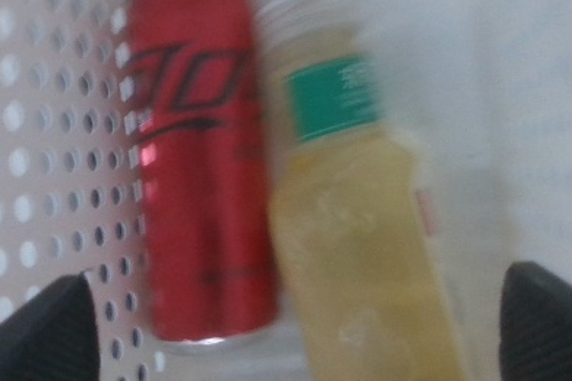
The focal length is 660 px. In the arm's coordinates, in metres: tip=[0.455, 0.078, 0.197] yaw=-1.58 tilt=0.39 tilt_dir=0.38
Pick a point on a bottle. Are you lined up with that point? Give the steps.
Bottle: pixel (345, 233)
Where the gripper would land: (341, 234)
Offset right in the picture ≈ 0.002 m
Offset up in the picture ≈ 0.000 m
Picture right, in the arm's axes = (cos(yaw), sin(yaw)) = (cos(-1.58), sin(-1.58)) = (-0.009, -1.000)
Picture up, in the arm's axes = (-sin(yaw), cos(yaw)) = (1.000, -0.009)
Move = offset right · picture right + offset up · picture up = 0.002 · (-0.009, -1.000) + 0.000 · (1.000, -0.009) = (0.000, -0.002) m
Target = tip + move = (0.455, 0.078) + (0.000, -0.002) = (0.455, 0.076) m
Length of the move = √(0.000² + (-0.002)²) = 0.002 m
Lined up (within 0.02 m)? 0.002 < 0.02, so yes
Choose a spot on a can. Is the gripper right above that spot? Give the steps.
Can: pixel (190, 68)
Where the gripper would land: (341, 234)
Offset right in the picture ≈ -0.059 m
Offset up in the picture ≈ 0.062 m
Picture right, in the arm's axes = (cos(yaw), sin(yaw)) = (cos(-1.58), sin(-1.58)) = (-0.009, -1.000)
Picture up, in the arm's axes = (-sin(yaw), cos(yaw)) = (1.000, -0.009)
Move = offset right · picture right + offset up · picture up = -0.059 · (-0.009, -1.000) + 0.062 · (1.000, -0.009) = (0.063, 0.058) m
Target = tip + move = (0.455, 0.078) + (0.063, 0.058) = (0.518, 0.136) m
Length of the move = √(0.063² + 0.058²) = 0.086 m
Lined up (within 0.02 m)? 0.086 ≥ 0.02, so no
